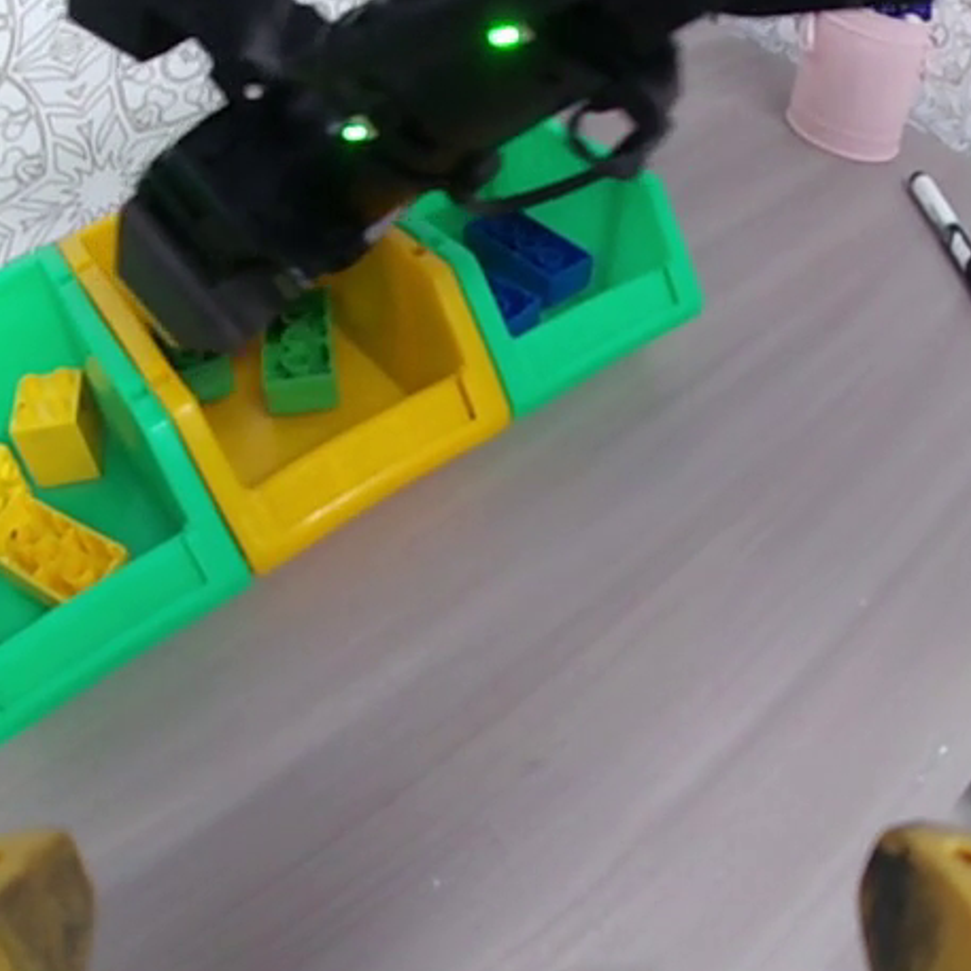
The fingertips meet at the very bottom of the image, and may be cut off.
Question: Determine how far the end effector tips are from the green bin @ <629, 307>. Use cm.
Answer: About 32.9 cm.

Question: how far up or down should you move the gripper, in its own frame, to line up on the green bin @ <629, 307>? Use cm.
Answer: Down by 3.1 cm.

